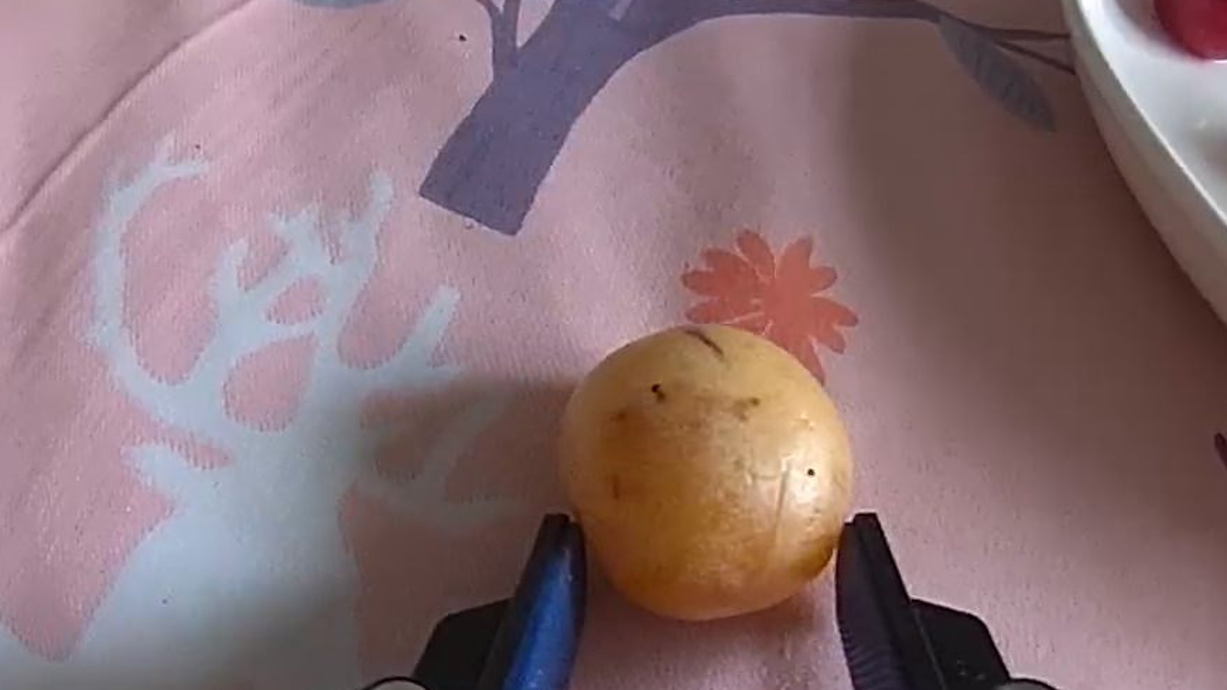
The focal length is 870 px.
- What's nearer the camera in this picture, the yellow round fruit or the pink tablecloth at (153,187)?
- The yellow round fruit.
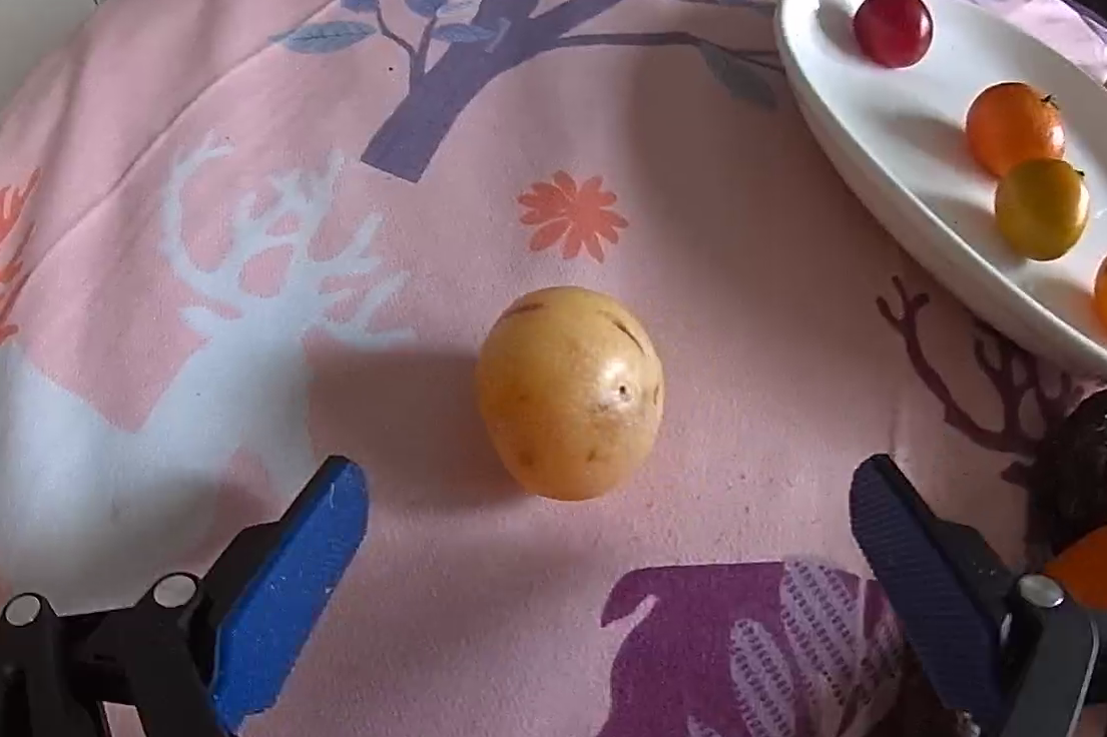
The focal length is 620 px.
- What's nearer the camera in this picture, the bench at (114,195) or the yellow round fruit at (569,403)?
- The yellow round fruit.
